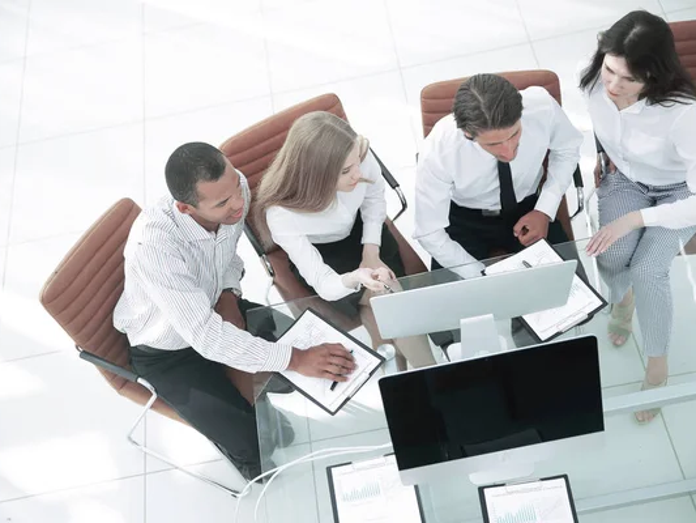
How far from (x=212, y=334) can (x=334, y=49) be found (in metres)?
2.33

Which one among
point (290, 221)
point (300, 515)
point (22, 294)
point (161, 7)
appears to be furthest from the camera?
point (161, 7)

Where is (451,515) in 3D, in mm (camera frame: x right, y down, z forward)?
(269, 663, 2009)

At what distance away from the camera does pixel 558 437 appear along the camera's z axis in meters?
1.86

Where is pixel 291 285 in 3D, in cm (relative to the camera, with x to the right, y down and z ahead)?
(-20, 8, 271)

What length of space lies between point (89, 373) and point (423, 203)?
1.74 meters

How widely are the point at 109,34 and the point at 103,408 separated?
92.4 inches

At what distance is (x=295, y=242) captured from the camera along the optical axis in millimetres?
2536

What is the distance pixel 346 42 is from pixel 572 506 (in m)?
2.97

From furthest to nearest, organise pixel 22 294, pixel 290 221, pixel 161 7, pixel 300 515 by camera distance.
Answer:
1. pixel 161 7
2. pixel 22 294
3. pixel 290 221
4. pixel 300 515

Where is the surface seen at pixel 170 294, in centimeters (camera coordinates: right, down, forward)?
(-54, 10, 235)

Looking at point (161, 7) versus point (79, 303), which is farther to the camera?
point (161, 7)

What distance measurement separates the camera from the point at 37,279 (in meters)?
3.68

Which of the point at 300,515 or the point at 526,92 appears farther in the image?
the point at 526,92

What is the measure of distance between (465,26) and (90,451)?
2840 millimetres

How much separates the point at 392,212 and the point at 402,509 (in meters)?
1.88

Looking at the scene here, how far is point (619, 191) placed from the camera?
8.95 feet

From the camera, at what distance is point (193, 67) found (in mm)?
4304

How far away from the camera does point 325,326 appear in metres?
2.33

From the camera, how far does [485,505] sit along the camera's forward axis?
1.99 m

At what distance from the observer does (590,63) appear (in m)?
2.52

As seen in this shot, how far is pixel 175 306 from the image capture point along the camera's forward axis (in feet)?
7.73

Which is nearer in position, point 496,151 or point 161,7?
point 496,151
